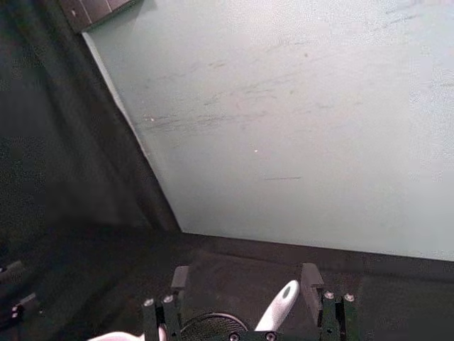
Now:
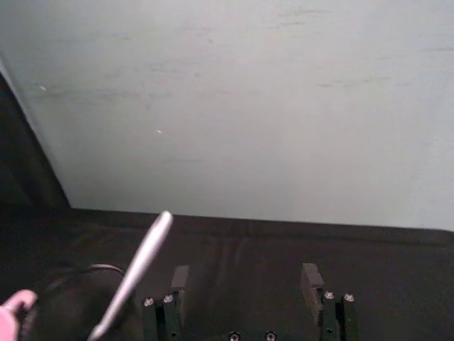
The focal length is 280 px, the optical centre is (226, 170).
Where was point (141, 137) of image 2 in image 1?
[239, 157]
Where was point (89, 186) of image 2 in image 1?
[193, 204]
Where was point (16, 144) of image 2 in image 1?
[134, 170]
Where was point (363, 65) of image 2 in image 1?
out of view
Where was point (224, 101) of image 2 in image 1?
[324, 115]
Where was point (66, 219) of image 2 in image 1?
[179, 243]
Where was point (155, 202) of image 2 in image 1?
[255, 219]
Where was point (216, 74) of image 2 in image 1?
[313, 89]
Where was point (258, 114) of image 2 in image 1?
[365, 125]
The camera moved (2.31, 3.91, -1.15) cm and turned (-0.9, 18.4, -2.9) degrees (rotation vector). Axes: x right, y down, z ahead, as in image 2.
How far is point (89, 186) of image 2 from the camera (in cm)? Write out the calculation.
In image 1: (193, 204)
Lens distortion: small
Corrected for the turn = (193, 204) rotated by (0.9, -18.4, 2.9) degrees = (93, 198)
Shift in y = 198 - 186 = 12 px
Pixels from centre = 198 - 170 = 28 px
Depth = (focal length * move down - pixels from centre * move ahead) / shift = (280 * 3.91 - 28 * (-1.15)) / 12 = (1094.8 - (-32.2)) / 12 = 1127 / 12 = 93.9 cm
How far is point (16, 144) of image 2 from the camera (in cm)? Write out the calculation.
In image 1: (134, 170)
Lens distortion: small
Corrected for the turn = (134, 170) rotated by (0.9, -18.4, 2.9) degrees = (18, 157)
Shift in y = 157 - 144 = 13 px
Pixels from centre = 157 - 170 = -13 px
Depth = (focal length * move down - pixels from centre * move ahead) / shift = (280 * 3.91 - (-13) * (-1.15)) / 13 = (1094.8 - 14.95) / 13 = 1079.85 / 13 = 83.1 cm
